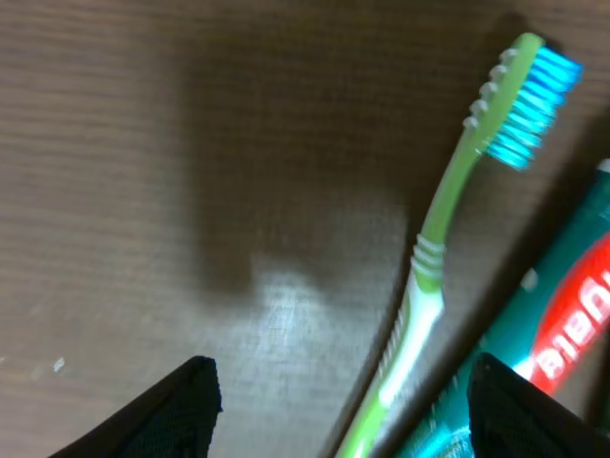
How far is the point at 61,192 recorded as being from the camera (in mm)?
122

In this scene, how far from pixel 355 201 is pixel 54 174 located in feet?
0.280

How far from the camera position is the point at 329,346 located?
13.0cm

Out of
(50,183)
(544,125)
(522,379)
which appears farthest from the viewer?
(50,183)

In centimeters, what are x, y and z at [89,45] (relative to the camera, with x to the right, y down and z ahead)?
(-5.6, -4.8, 11.1)

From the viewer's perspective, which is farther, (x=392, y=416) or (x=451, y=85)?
(x=392, y=416)

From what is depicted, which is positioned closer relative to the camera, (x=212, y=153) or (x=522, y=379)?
(x=522, y=379)

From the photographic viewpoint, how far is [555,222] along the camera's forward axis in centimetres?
11.5

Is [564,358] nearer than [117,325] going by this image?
Yes

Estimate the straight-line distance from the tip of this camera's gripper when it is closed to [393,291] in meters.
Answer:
0.039

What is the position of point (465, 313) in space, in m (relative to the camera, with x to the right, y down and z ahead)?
(0.050, 0.026, 0.124)

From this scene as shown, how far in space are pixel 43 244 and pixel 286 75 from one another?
0.087 meters

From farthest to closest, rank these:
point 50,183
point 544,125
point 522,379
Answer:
1. point 50,183
2. point 544,125
3. point 522,379

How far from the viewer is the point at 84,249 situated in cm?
12.6

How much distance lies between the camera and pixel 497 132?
0.102 meters

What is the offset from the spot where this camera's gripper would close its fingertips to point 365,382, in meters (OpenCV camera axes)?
(0.014, 0.016, 0.037)

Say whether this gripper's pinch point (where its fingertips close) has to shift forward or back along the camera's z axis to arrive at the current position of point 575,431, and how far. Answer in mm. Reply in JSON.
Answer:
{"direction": "back", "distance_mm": 39}

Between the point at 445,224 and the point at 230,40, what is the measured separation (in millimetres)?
75

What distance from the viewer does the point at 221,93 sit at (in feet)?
0.367

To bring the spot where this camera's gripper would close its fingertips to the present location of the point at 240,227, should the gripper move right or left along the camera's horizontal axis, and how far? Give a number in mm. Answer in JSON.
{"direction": "left", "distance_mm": 24}

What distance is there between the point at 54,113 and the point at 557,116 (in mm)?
137

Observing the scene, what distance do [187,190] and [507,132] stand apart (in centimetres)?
8.7

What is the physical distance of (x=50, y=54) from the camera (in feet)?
0.367

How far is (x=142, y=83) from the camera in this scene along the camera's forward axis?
0.368 ft

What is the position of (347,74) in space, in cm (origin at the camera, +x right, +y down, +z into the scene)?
(1.1, -4.1, 10.9)

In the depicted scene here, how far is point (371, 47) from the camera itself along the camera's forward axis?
0.349ft

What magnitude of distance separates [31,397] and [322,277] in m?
0.105
